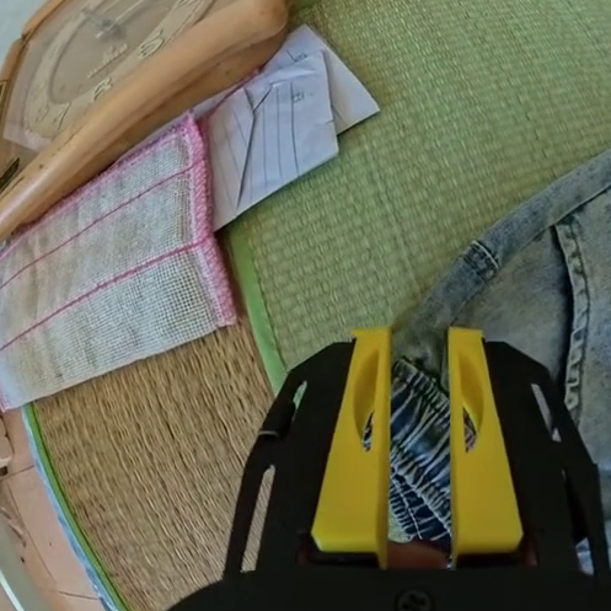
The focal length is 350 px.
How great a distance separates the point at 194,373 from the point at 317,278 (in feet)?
0.323

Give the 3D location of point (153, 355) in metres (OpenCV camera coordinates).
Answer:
(-0.105, 0.031, 0.230)

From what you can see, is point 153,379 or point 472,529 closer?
point 472,529

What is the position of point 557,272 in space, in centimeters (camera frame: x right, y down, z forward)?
(12.1, -2.0, 13.9)

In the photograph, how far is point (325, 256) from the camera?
0.200m

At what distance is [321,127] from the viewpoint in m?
0.201

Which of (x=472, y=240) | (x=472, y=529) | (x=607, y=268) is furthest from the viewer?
(x=472, y=240)

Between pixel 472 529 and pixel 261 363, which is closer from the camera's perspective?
pixel 472 529

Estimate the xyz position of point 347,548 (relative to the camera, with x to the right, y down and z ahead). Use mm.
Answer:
(5, 48, 58)

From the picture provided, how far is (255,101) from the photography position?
0.221 metres

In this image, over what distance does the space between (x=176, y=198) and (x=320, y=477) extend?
0.201 metres

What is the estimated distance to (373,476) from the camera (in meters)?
0.069

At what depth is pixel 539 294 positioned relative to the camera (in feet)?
0.463

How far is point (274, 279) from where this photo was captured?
207mm

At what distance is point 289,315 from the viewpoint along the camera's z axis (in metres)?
0.203

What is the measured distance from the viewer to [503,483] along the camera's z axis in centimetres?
5.9

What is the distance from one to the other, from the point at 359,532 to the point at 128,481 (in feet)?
0.808

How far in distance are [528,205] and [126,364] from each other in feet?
0.860

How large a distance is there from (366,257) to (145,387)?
0.562 ft

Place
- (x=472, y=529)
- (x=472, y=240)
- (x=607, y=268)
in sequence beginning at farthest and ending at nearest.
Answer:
(x=472, y=240) > (x=607, y=268) > (x=472, y=529)

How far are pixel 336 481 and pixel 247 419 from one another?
0.146m

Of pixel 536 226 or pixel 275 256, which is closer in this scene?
pixel 536 226

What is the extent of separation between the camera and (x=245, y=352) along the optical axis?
0.210m
